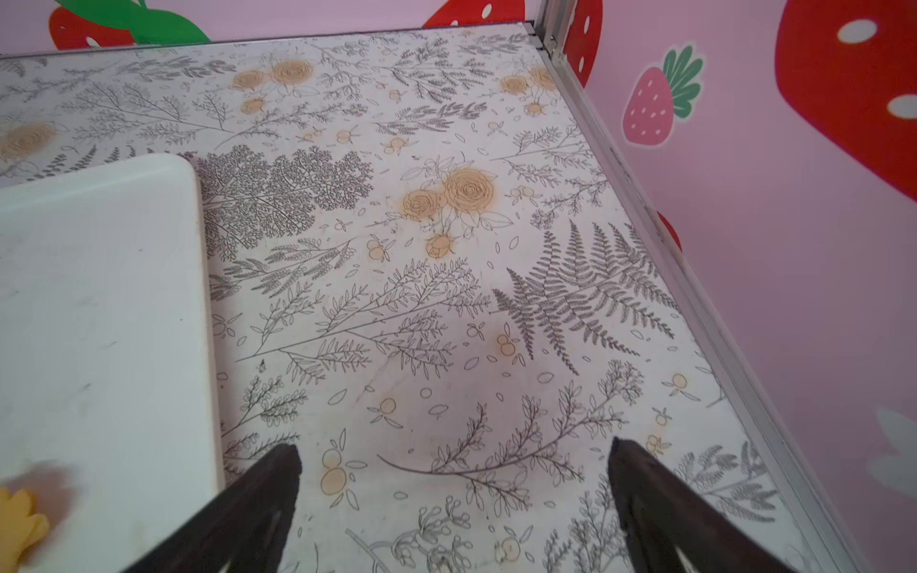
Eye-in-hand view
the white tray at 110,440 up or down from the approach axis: Down
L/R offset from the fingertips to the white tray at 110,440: Left by 0.182 m
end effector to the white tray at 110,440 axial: 0.052 m
